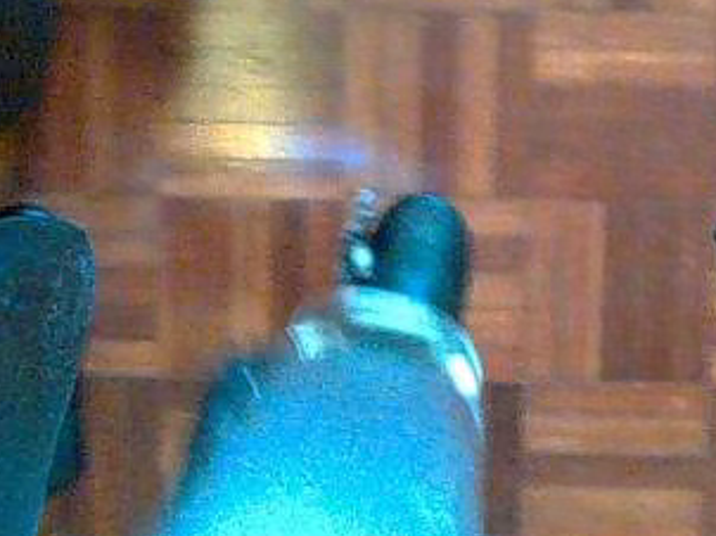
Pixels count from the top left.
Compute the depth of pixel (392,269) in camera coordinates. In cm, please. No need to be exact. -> Roughly 61 cm from the viewpoint.
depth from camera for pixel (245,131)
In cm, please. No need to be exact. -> The camera is 66 cm from pixel (245,131).
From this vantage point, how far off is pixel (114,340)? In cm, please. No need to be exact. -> 69 cm or so.
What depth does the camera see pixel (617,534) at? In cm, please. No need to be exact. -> Somewhere near 69 cm.
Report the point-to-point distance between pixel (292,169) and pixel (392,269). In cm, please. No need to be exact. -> About 11 cm apart.
